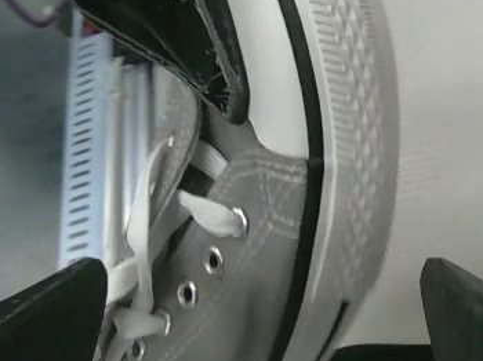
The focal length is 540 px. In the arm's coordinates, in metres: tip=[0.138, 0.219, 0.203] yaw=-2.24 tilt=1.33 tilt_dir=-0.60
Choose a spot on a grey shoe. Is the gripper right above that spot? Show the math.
Grey shoe: at (246, 261)
Where the gripper would land: (265, 273)
Gap right in the image ≈ -0.006 m
Gap up in the image ≈ 0.004 m
Image right, in the arm's axes = (cos(yaw), sin(yaw)) = (cos(-2.24), sin(-2.24)) = (-0.620, -0.784)
Image up, in the arm's axes = (-sin(yaw), cos(yaw)) = (0.784, -0.620)
Move = gap right × image right + gap up × image up = -0.006 × (-0.620, -0.784) + 0.004 × (0.784, -0.620) = (0.007, 0.002) m
Goal = tip + move = (0.138, 0.219) + (0.007, 0.002) = (0.145, 0.221) m
Distance to move = √(0.007² + 0.002²) = 0.007 m
Lined up (within 0.02 m)? 0.007 < 0.02, so yes
